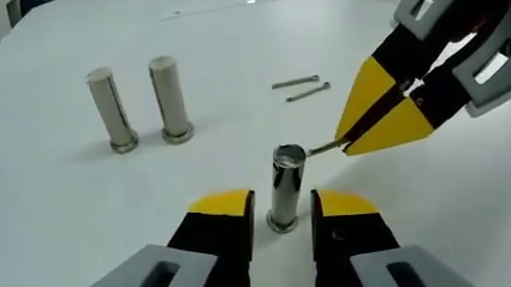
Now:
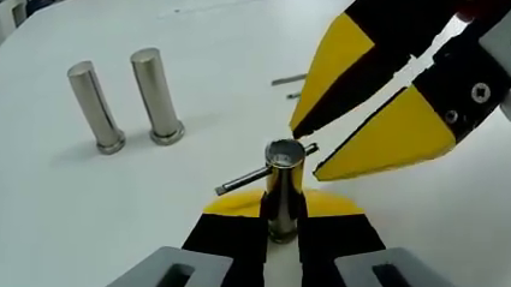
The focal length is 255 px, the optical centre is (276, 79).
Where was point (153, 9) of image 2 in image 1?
[153, 9]
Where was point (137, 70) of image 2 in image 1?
[155, 76]
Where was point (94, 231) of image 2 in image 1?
[115, 224]
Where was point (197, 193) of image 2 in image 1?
[210, 187]
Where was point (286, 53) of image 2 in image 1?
[284, 58]
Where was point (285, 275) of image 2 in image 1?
[290, 256]
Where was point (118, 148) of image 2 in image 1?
[132, 147]
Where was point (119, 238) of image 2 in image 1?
[140, 230]
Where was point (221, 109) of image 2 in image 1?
[227, 111]
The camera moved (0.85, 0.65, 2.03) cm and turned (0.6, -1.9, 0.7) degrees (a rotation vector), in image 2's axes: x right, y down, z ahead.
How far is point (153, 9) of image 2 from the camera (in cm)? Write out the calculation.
In image 1: (153, 9)
Lens distortion: too large to triangulate
Estimated depth: about 45.0 cm
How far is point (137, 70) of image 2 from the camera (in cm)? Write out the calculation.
In image 1: (155, 76)
Lens distortion: too large to triangulate
Estimated depth: about 13.6 cm
